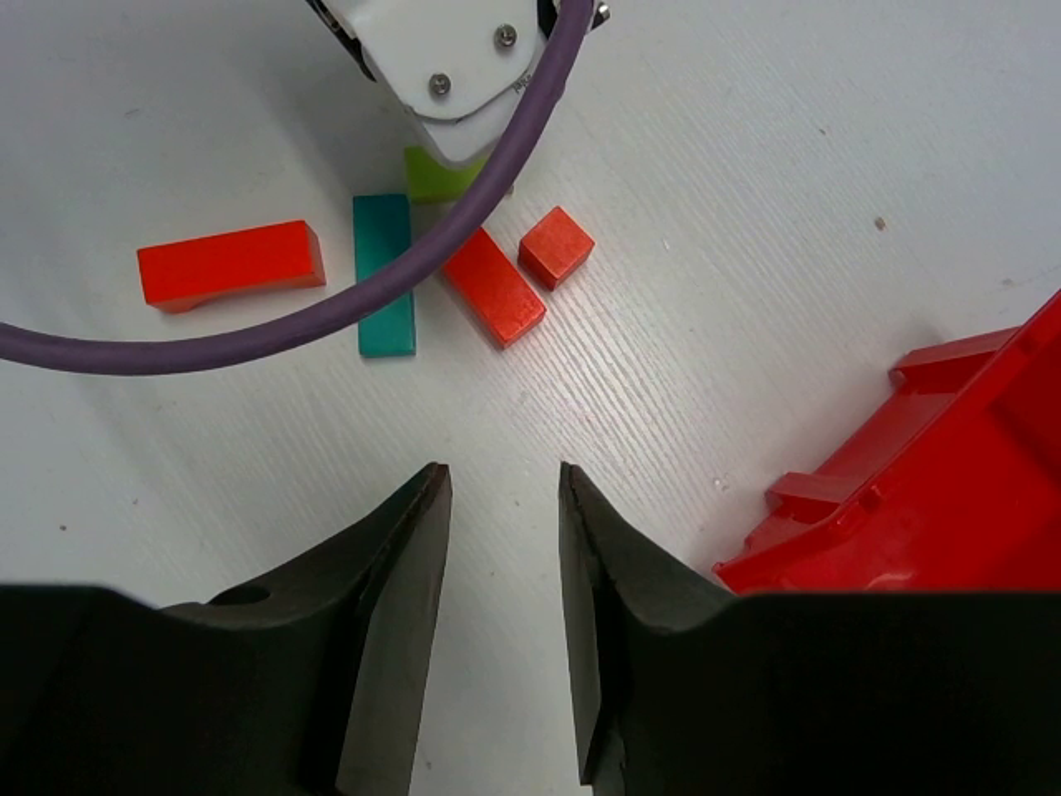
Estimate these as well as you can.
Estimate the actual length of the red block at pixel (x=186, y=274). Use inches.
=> 3 inches
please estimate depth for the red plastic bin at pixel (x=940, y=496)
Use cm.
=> 32 centimeters
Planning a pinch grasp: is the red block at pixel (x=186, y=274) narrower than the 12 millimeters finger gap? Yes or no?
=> No
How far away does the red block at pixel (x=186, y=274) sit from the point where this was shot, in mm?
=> 286 millimeters
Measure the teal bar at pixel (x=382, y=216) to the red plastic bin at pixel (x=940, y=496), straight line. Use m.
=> 0.31 meters
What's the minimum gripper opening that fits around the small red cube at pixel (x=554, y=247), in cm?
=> 3 centimeters
